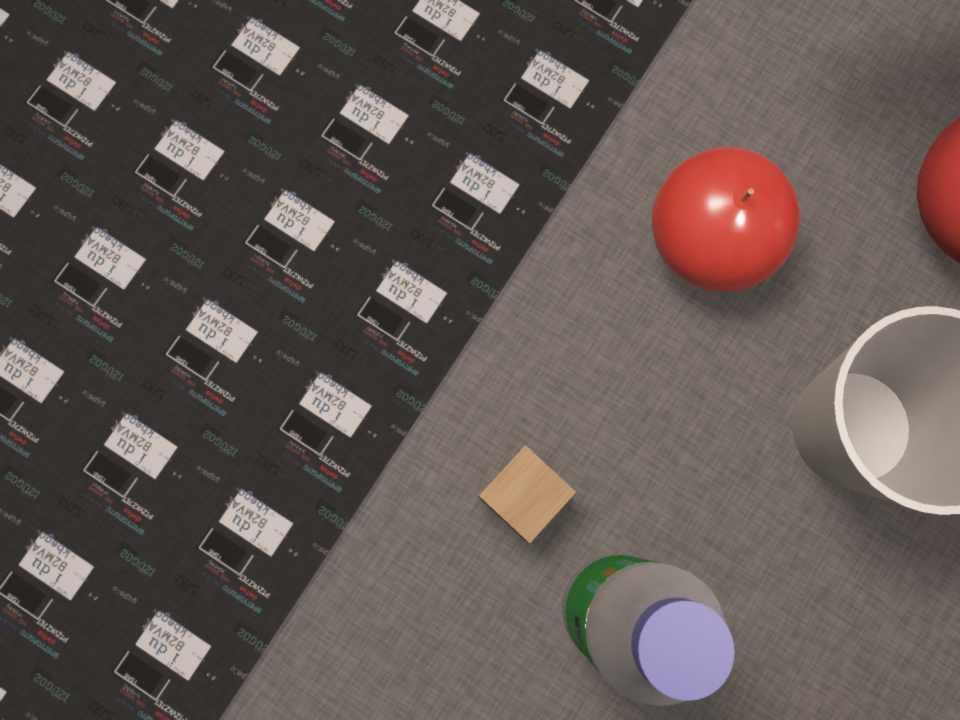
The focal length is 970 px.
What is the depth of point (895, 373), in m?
0.44
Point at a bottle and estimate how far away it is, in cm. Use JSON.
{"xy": [648, 629], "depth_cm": 30.3}
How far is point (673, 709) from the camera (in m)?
0.43
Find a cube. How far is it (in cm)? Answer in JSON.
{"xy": [526, 494], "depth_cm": 41.4}
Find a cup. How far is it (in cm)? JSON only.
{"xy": [890, 413], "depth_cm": 44.9}
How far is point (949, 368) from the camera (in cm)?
40.8
